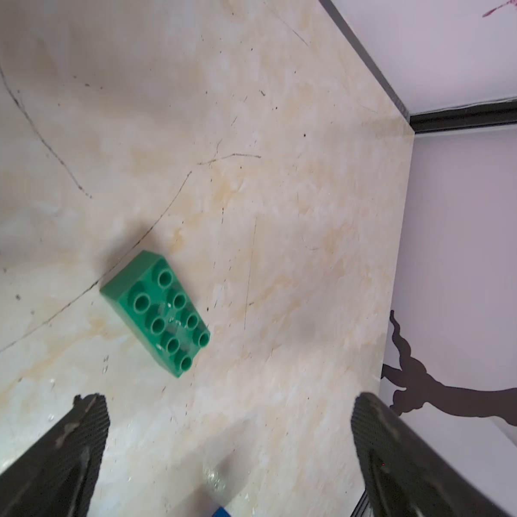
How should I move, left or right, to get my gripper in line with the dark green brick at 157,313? left
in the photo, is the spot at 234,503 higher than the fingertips no
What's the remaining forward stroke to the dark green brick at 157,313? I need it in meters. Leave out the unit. 0.055
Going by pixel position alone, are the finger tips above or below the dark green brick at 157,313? below
